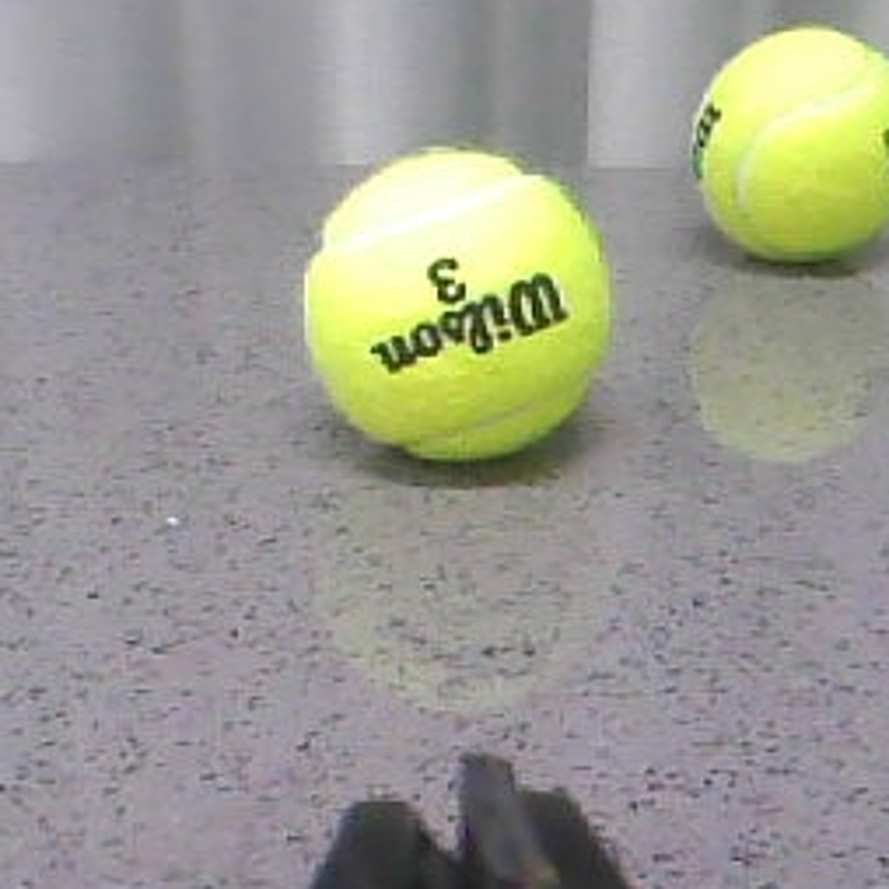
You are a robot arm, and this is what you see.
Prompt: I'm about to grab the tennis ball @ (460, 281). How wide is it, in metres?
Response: Roughly 0.066 metres.

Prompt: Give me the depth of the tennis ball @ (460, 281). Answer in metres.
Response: Roughly 0.358 metres.

